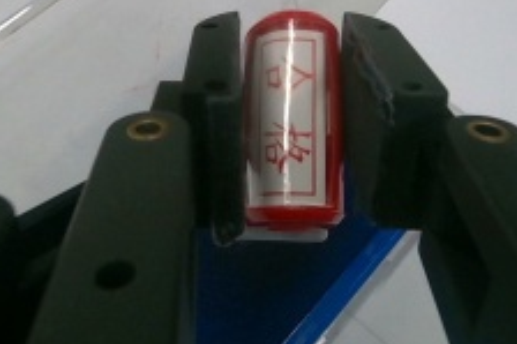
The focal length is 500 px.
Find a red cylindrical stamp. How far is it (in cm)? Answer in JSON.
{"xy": [294, 202], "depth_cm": 9.9}
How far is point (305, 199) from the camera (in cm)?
9.9
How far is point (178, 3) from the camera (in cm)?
25.0
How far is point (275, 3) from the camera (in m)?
0.250
